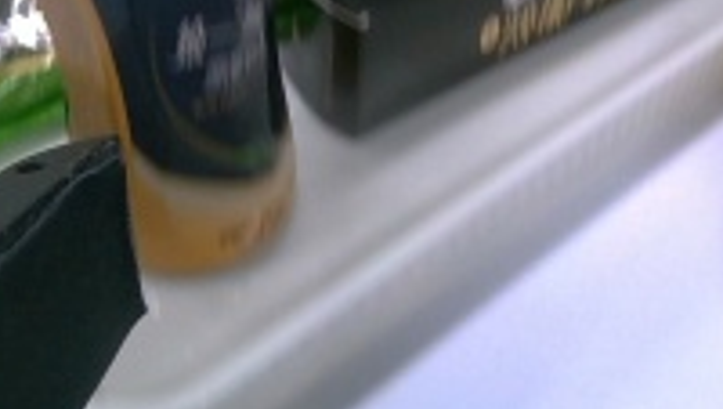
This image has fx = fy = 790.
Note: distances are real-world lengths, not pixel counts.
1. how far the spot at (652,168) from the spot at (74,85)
Just about 7.3 inches.
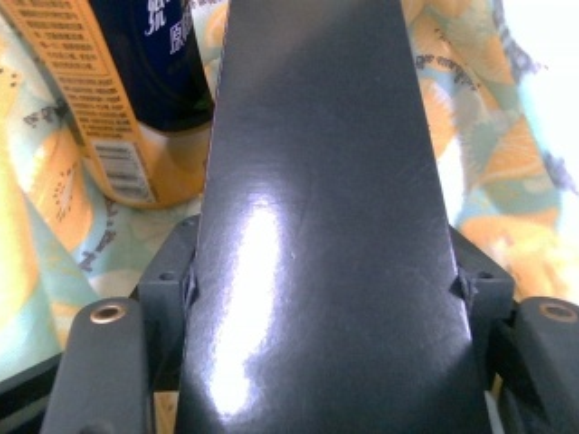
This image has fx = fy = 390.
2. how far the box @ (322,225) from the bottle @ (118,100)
Just about 3.3 inches.
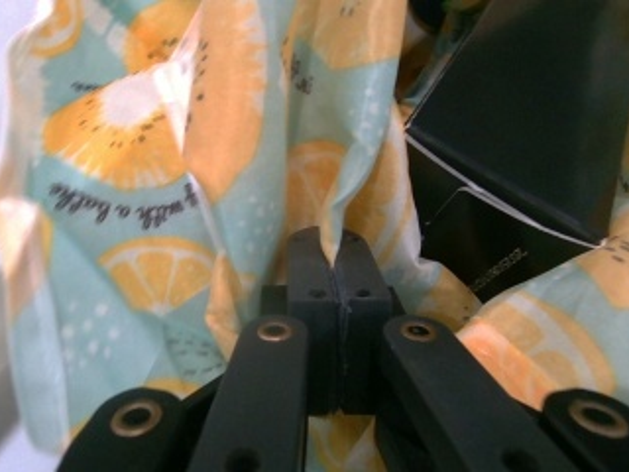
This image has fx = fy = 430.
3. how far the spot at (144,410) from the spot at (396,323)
Just about 1.7 inches.
